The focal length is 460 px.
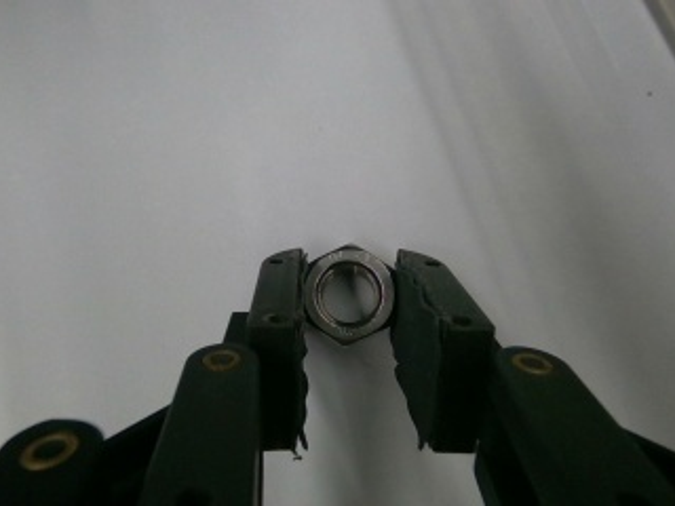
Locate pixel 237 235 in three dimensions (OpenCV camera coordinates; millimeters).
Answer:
(-27, -5, 121)

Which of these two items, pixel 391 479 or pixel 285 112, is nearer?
pixel 391 479

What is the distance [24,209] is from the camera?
0.125m

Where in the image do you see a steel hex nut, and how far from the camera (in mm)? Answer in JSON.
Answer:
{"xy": [349, 294], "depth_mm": 96}

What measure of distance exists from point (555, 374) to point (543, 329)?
0.051m

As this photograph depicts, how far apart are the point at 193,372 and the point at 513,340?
80mm

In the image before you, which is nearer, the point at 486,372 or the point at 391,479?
the point at 486,372

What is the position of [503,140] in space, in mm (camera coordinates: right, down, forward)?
(43, -30, 124)

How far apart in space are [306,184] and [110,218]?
0.183ft

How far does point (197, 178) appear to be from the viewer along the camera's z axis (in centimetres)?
12.5

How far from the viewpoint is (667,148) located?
0.401ft

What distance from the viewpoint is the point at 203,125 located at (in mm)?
129

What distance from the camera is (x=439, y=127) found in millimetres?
126

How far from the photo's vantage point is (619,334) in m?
0.113

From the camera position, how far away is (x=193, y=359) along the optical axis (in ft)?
0.218

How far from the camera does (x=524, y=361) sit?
7.0cm

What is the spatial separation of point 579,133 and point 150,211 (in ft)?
0.382

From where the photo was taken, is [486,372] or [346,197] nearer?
[486,372]
